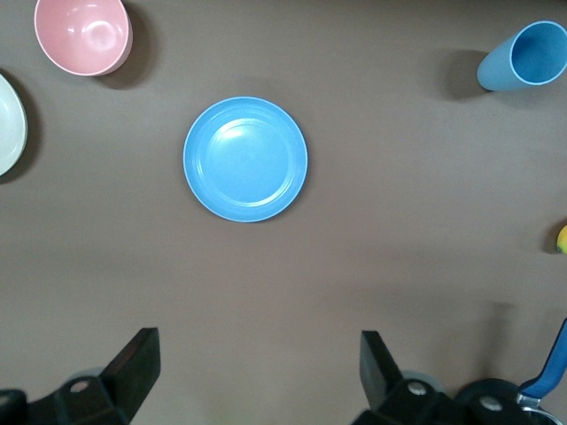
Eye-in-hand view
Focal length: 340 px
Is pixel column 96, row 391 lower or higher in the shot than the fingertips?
Lower

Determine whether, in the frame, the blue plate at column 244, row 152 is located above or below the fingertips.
Above

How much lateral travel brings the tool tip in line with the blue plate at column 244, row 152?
5 centimetres to the left

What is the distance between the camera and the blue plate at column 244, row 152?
56 centimetres

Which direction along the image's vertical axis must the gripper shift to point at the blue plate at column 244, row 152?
Up

